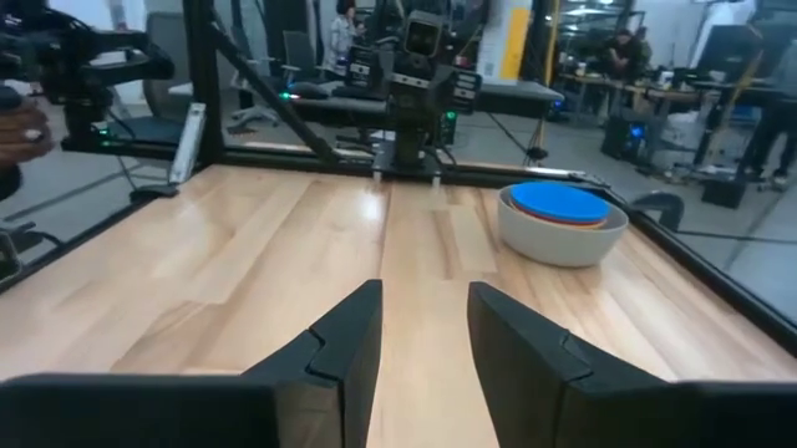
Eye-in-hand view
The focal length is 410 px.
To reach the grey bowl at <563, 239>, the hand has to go right.
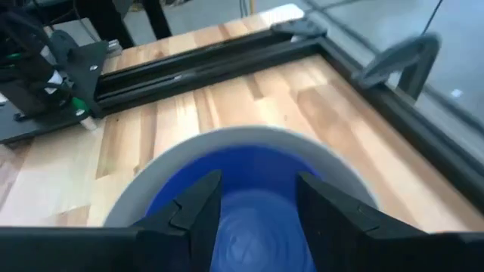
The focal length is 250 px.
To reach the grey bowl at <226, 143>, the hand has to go left.
